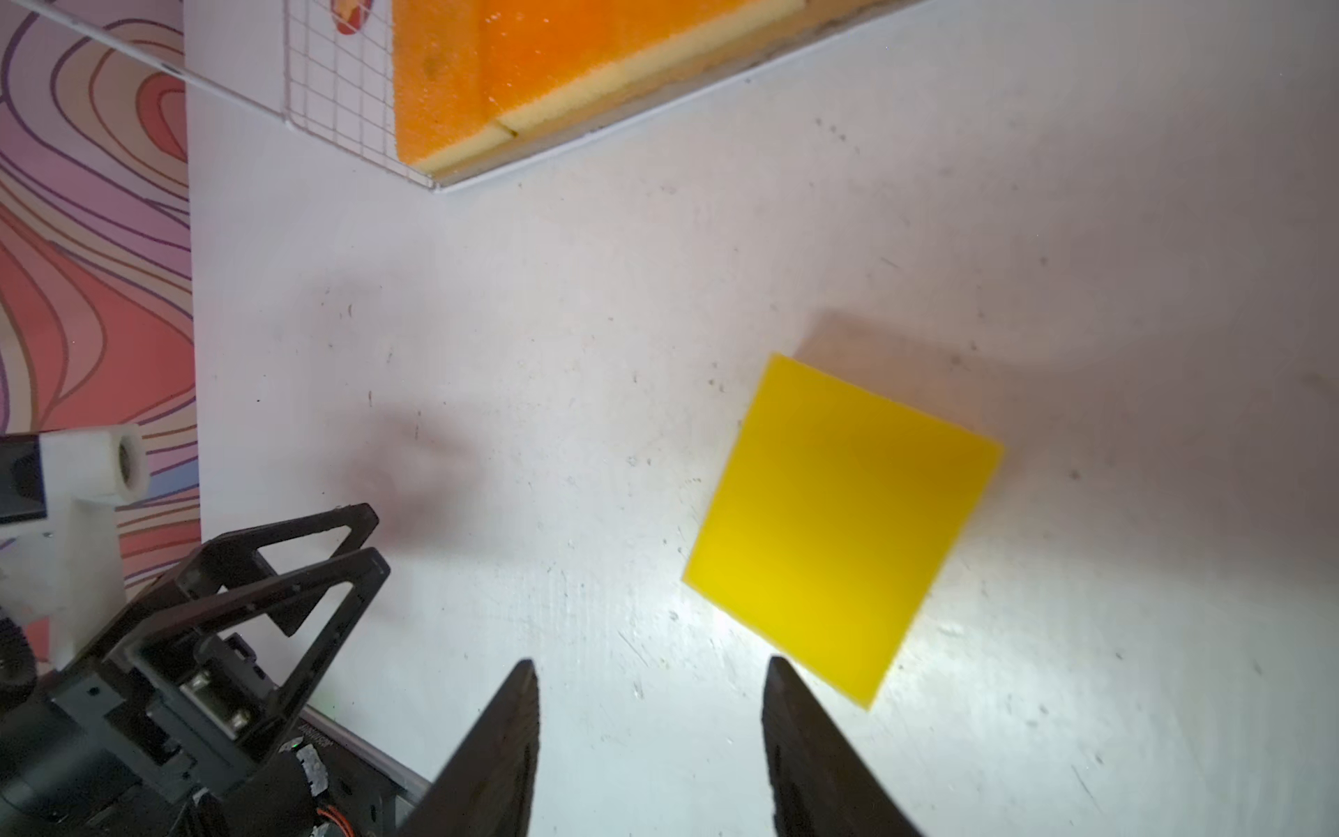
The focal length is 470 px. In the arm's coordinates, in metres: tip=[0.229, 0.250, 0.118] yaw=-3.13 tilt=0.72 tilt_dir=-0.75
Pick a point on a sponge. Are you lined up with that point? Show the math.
Sponge: pixel (844, 525)
Where the gripper would land if lowered vertically: (760, 571)
Gap right in the image ≈ 0.027 m
Gap up in the image ≈ 0.019 m
Image right, in the arm's axes = (cos(yaw), sin(yaw)) = (cos(-3.13), sin(-3.13)) = (-1.000, -0.012)
Image up, in the arm's axes = (-sin(yaw), cos(yaw)) = (0.012, -1.000)
Move = gap right * image right + gap up * image up = 0.027 * (-1.000, -0.012) + 0.019 * (0.012, -1.000) = (-0.027, -0.019) m
Goal = tip + move = (0.229, 0.250) + (-0.027, -0.019) = (0.202, 0.231) m
Length of the move = sqrt((-0.027)^2 + (-0.019)^2) = 0.033 m
Lined up (within 0.02 m)? 0.033 >= 0.02, so no
